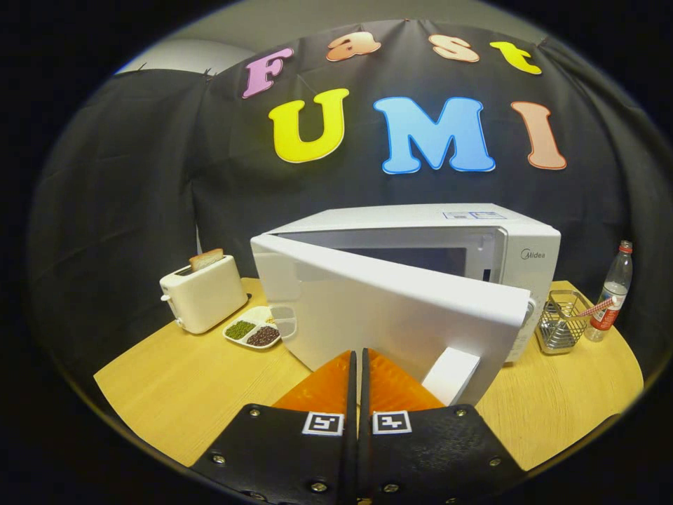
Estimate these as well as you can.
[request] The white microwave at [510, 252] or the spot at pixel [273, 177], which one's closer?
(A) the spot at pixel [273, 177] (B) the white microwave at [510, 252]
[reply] (B) the white microwave at [510, 252]
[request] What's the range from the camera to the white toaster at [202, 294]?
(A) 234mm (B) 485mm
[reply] (B) 485mm
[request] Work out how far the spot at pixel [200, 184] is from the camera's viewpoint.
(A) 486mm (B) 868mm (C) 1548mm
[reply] (B) 868mm
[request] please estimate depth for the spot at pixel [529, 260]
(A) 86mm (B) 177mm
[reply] (B) 177mm
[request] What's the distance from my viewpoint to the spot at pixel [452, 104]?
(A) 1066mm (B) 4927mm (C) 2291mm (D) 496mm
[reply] (D) 496mm
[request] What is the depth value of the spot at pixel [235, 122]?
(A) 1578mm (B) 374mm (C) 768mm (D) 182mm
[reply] (C) 768mm
